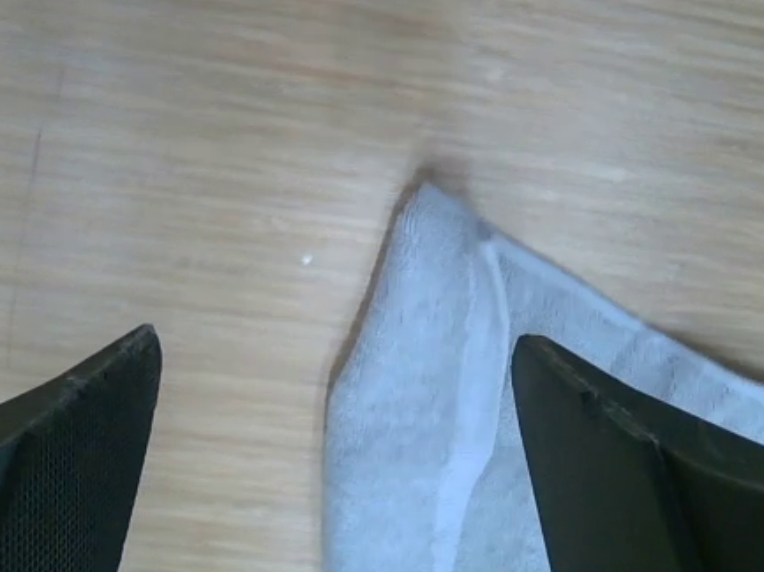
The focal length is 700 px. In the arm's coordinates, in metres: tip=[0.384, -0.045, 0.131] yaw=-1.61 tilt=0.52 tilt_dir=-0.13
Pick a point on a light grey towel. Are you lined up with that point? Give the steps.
Light grey towel: at (436, 562)
Going straight down, the gripper lands at: (329, 195)
Offset right in the picture ≈ 0.049 m
Offset up in the picture ≈ -0.187 m
Picture right, in the arm's axes = (cos(yaw), sin(yaw)) = (cos(-1.61), sin(-1.61)) = (-0.039, -0.999)
Picture up, in the arm's axes = (-sin(yaw), cos(yaw)) = (0.999, -0.039)
Move = offset right × picture right + offset up × picture up = 0.049 × (-0.039, -0.999) + (-0.187) × (0.999, -0.039) = (-0.189, -0.042) m
New position = tip + move = (0.384, -0.045) + (-0.189, -0.042) = (0.195, -0.087) m
Distance to move = √((-0.189)² + (-0.042)²) = 0.194 m
Lined up (within 0.02 m)? 0.194 ≥ 0.02, so no
